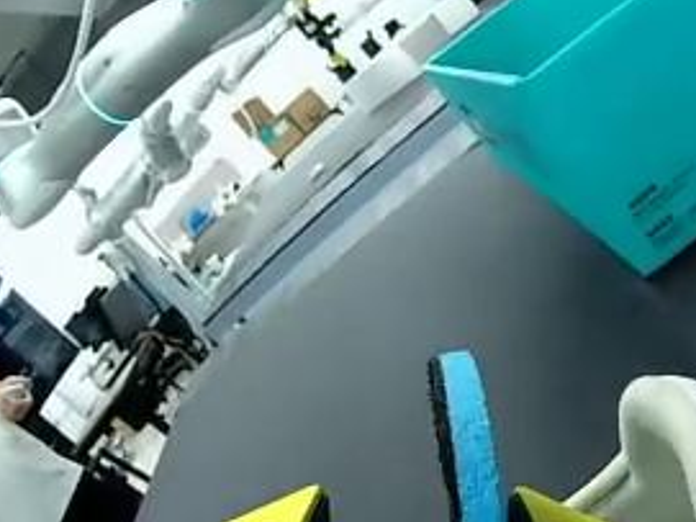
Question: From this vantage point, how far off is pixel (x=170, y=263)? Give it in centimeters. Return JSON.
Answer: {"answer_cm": 216.6}

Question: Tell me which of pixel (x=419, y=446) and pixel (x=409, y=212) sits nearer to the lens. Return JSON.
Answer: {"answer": "pixel (x=419, y=446)"}

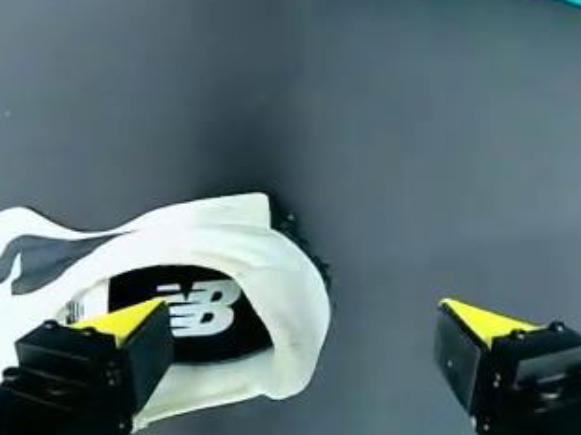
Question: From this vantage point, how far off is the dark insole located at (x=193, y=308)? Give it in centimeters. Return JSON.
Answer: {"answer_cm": 19.4}

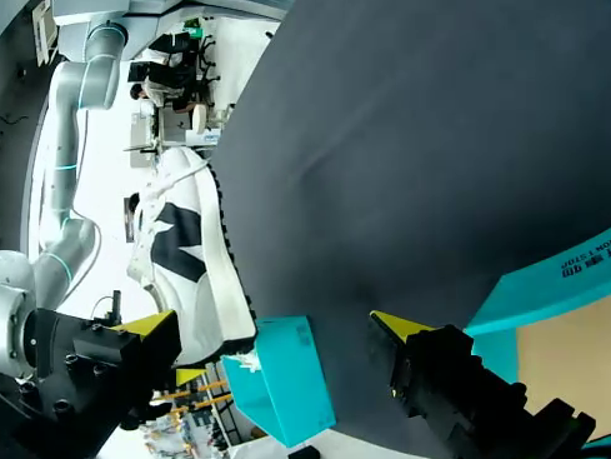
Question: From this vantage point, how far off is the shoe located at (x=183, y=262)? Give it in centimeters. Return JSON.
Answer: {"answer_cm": 24.3}

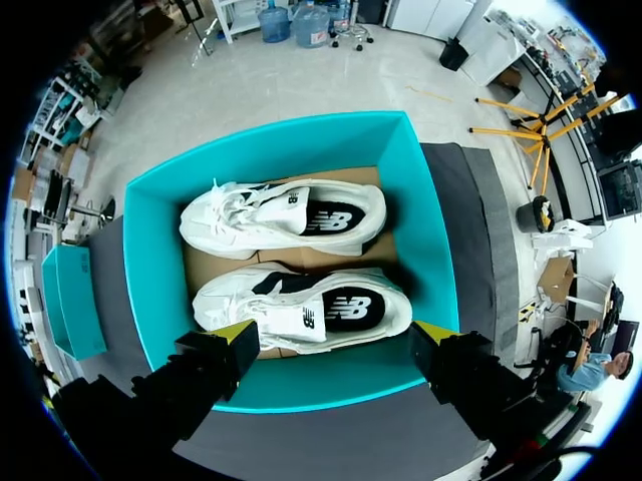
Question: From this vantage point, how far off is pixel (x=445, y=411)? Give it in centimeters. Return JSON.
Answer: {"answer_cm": 31.0}

